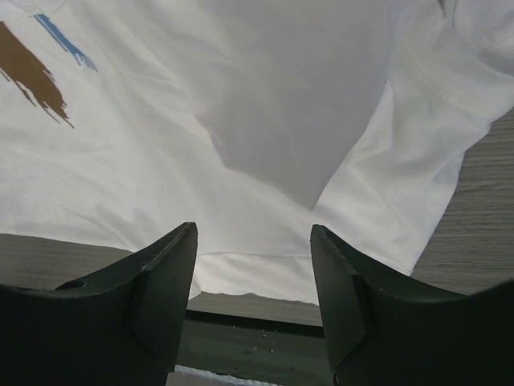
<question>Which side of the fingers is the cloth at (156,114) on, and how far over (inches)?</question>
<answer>left: 2.5in</answer>
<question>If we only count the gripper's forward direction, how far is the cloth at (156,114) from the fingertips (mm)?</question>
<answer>83mm</answer>
